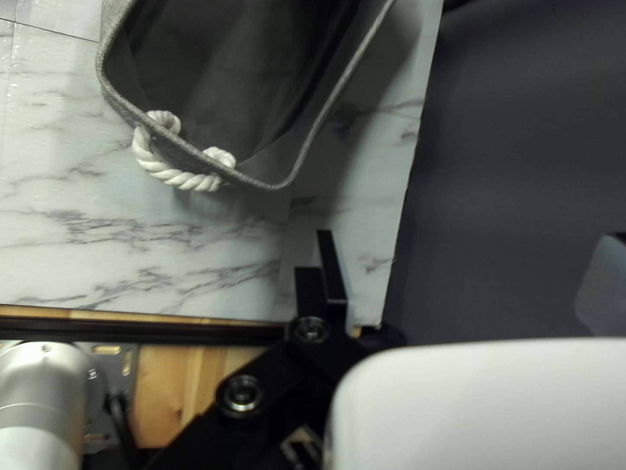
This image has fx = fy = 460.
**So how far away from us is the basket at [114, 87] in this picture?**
Maybe 36.2cm.

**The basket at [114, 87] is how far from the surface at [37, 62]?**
About 13.0cm apart.

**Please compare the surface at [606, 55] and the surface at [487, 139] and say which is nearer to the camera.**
The surface at [606, 55] is nearer the lens.

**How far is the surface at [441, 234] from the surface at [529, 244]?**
roughly 12.3cm

